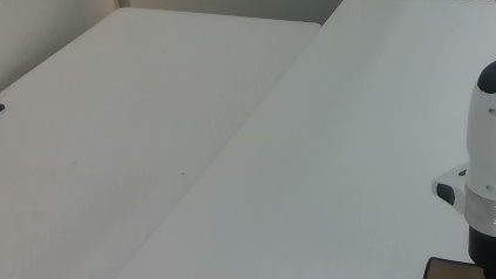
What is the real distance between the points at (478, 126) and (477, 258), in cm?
17.0
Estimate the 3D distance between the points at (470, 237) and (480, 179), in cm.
9.2
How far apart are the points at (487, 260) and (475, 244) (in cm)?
2.2
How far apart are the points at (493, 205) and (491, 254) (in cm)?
7.1
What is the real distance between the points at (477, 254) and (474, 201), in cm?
7.5
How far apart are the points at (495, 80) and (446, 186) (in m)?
0.157
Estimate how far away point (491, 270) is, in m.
0.788
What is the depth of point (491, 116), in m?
0.684
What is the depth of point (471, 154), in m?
0.729
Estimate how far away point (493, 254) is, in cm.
77.6
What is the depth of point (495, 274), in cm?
79.0
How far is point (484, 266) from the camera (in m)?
0.792
